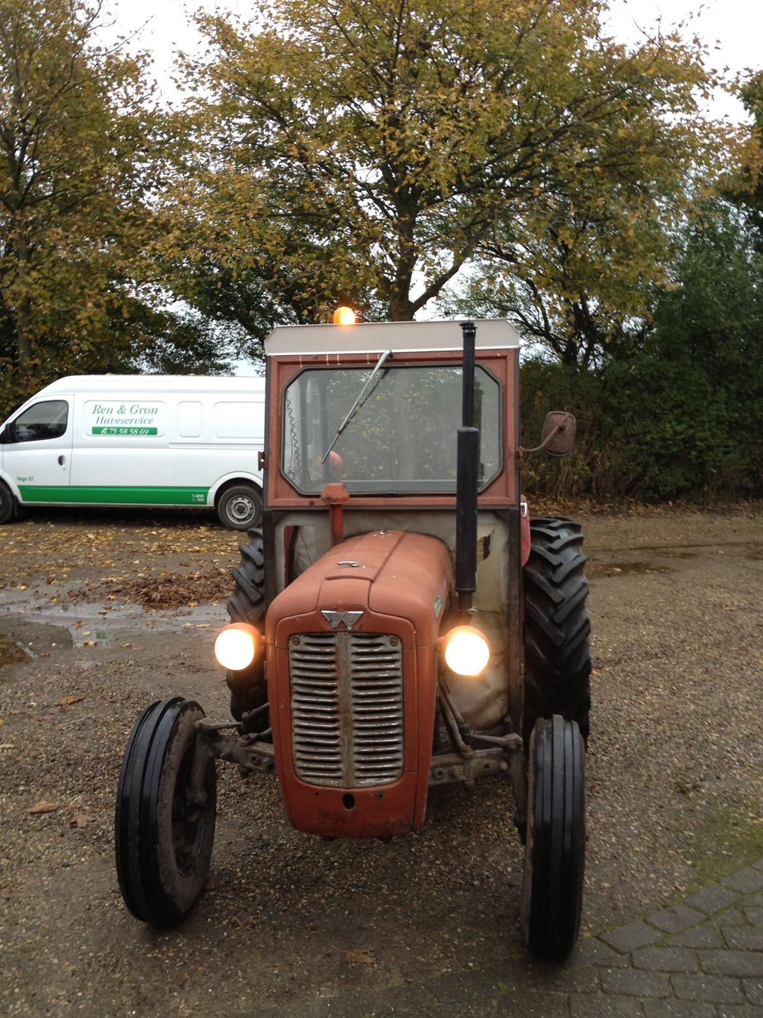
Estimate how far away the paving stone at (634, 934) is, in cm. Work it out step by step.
Edge pixels: (600, 937), (661, 934)
True size ≈ 21.8 cm
Size in pixels = √((661 - 600)² + (937 - 934)²) = 61 px
Focal length ≈ 960 px
Depth = focal length × true size / size in pixels = 960 × 21.8 / 61 = 343.1 cm
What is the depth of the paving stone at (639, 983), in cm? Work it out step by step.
Edge pixels: (602, 979), (669, 985)
True size ≈ 22.1 cm
Size in pixels = √((669 - 602)² + (985 - 979)²) = 67 px
Depth = focal length × true size / size in pixels = 960 × 22.1 / 67 = 316.7 cm
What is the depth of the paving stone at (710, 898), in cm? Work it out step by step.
Edge pixels: (686, 903), (741, 895)
True size ≈ 21.7 cm
Size in pixels = √((741 - 686)² + (903 - 895)²) = 56 px
Depth = focal length × true size / size in pixels = 960 × 21.7 / 56 = 372.0 cm
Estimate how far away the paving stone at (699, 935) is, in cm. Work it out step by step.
Edge pixels: (667, 940), (724, 940)
True size ≈ 20.2 cm
Size in pixels = 724 - 667 = 57 px
Depth = focal length × true size / size in pixels = 960 × 20.2 / 57 = 340.2 cm
